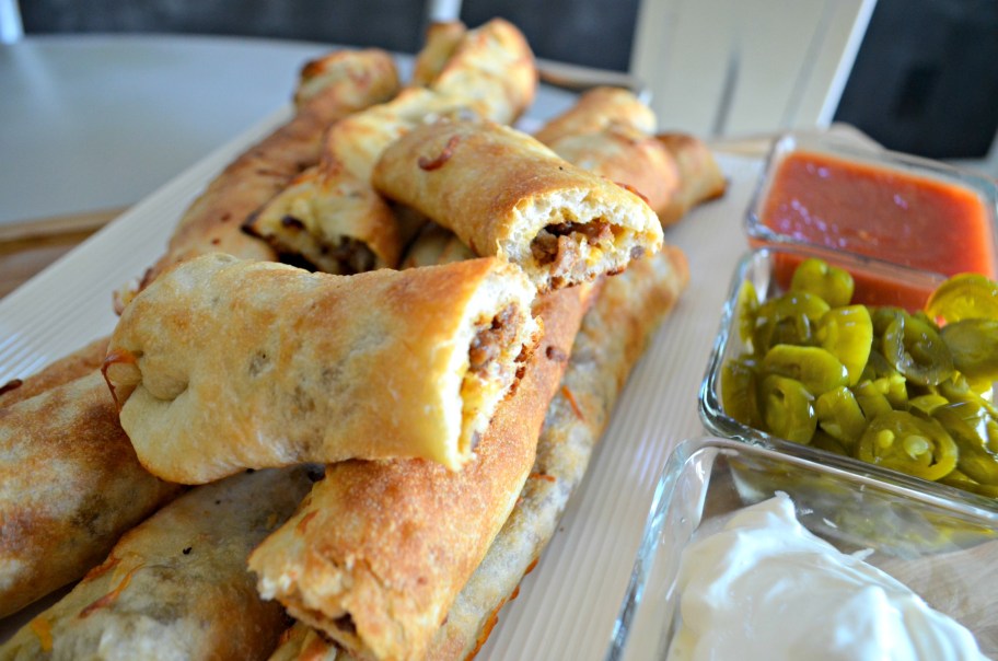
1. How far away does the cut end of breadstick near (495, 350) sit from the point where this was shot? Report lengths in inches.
I'd say 8.9 inches.
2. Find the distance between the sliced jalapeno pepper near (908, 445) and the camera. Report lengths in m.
0.262 metres or so.
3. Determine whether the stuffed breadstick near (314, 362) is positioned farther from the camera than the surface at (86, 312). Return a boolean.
False
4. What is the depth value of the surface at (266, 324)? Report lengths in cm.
23.6 centimetres or so.
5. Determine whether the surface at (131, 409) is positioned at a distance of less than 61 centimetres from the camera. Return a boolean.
True
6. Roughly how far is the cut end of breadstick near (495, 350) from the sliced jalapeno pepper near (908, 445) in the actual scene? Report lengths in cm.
Best guess: 11.3 centimetres.
